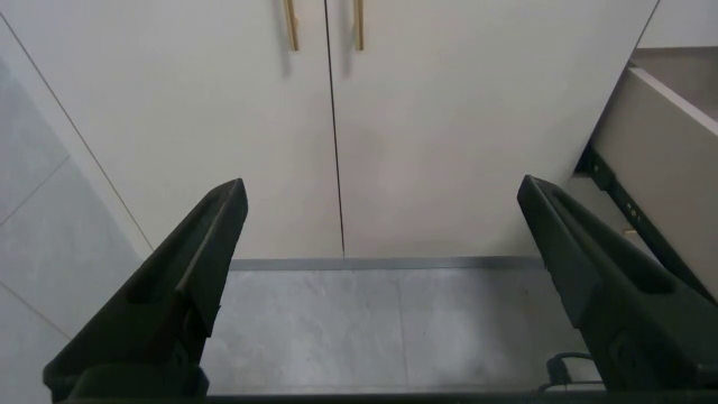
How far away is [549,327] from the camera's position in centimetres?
82.3

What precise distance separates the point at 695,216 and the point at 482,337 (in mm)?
490

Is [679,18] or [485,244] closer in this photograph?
[679,18]

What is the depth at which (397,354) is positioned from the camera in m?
0.792

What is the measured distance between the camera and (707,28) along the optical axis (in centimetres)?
48.0

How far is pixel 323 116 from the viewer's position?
571 mm

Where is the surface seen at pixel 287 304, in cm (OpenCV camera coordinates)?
(-17.3, 23.9, 88.6)

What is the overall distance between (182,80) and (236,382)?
59.4 cm

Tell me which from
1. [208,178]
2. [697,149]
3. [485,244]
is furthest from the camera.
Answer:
[485,244]

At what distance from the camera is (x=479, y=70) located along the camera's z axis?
0.519m

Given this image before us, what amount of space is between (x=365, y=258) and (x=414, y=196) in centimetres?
28.5

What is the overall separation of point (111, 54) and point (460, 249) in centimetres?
71.7

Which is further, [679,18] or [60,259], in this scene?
[60,259]

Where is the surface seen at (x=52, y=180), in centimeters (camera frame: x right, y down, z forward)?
(-49.7, -4.2, 58.1)

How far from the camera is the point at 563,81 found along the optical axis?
0.530 meters

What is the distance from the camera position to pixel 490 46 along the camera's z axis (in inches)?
19.47

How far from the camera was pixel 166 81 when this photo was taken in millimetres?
525

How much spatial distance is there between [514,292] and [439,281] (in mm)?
181

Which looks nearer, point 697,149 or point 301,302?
point 697,149

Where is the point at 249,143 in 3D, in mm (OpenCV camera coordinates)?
(-181, -105, 605)

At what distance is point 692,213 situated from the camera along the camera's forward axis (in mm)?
434

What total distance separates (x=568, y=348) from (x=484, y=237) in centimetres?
30.7

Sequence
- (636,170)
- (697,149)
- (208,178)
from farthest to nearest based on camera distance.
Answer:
(208,178) > (636,170) > (697,149)
